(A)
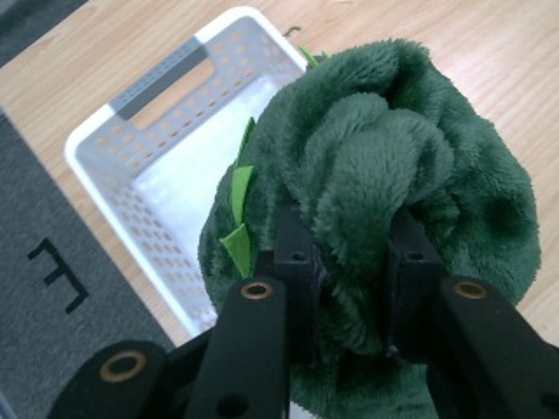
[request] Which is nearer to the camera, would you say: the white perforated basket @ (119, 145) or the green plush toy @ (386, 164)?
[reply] I'd say the green plush toy.
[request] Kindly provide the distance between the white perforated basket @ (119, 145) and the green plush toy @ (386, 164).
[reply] Around 27 centimetres, point to point.
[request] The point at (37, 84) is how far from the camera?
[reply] It's about 38 centimetres away.
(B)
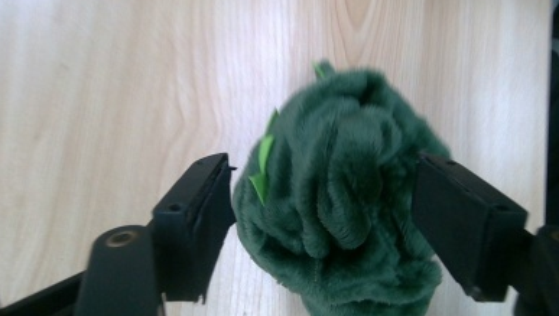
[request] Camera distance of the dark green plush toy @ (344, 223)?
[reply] About 13 centimetres from the camera.
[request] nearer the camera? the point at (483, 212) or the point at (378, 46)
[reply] The nearer one is the point at (483, 212).
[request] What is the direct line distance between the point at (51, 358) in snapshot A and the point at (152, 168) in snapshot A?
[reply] About 83 centimetres apart.
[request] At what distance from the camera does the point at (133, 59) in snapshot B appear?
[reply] Maybe 23 centimetres.
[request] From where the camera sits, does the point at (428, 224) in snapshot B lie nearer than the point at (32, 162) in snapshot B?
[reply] yes
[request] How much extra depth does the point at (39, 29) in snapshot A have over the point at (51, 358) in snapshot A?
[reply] 17 centimetres farther.
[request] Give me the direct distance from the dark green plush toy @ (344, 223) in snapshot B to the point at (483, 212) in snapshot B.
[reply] ~6 centimetres
